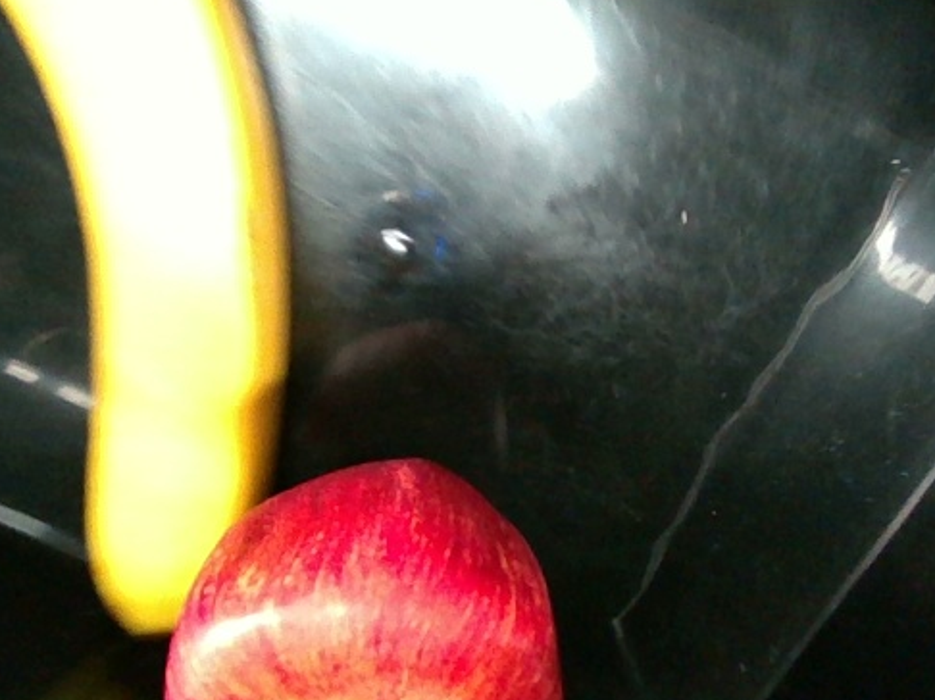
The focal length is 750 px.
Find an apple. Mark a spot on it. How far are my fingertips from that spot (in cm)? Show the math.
Where the fingertips would meet: pixel (390, 695), depth ≈ 16.4 cm
Apple: pixel (364, 695), depth ≈ 9.8 cm
Ahead = object depth − fingertip depth = 9.8 − 16.4 = -6.6 cm
Right of the fingertips ≈ 0.1 cm
Down from the fingertips ≈ -2.5 cm
Straight-line distance = √(ahead² + right² + down²) = √((-6.6)² + 0.1² + (-2.5)²) = 7.1 cm
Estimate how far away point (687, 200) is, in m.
0.173
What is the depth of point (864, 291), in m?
0.179
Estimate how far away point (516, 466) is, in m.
0.194
